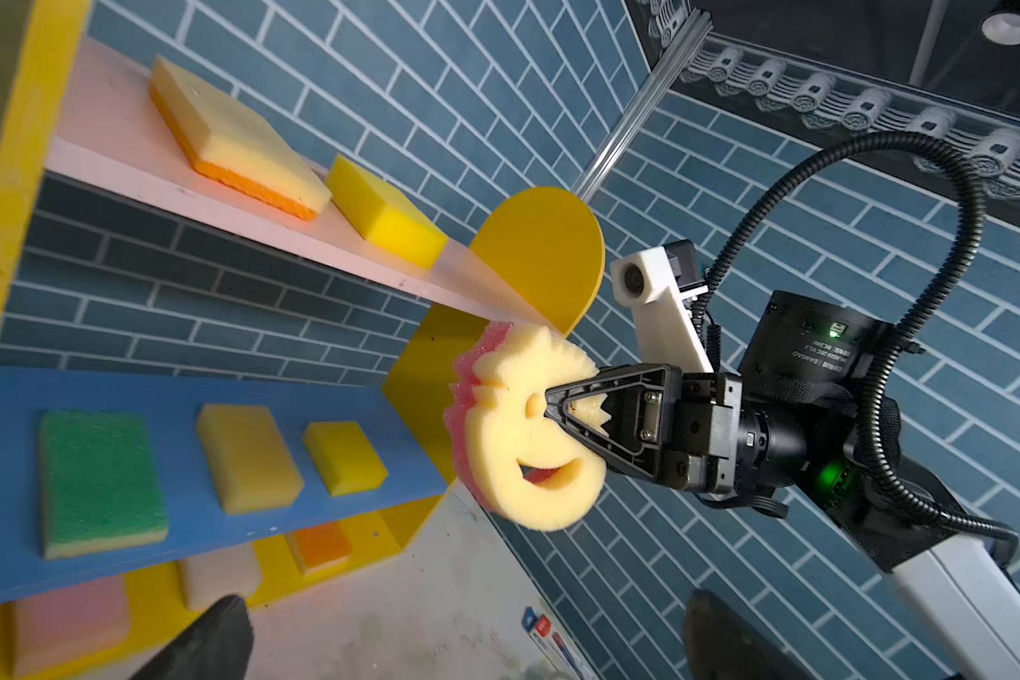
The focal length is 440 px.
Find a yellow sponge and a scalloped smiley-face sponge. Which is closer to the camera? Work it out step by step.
Yellow sponge: pixel (375, 206), depth ≈ 30.4 cm
Scalloped smiley-face sponge: pixel (519, 361), depth ≈ 21.3 cm
Comparison: 21.3 < 30.4
Closer to the camera: scalloped smiley-face sponge
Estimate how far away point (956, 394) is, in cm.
57.8
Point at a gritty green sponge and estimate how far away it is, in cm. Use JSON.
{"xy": [96, 465], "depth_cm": 33.6}
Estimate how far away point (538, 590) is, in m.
0.882
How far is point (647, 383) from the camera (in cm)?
24.6
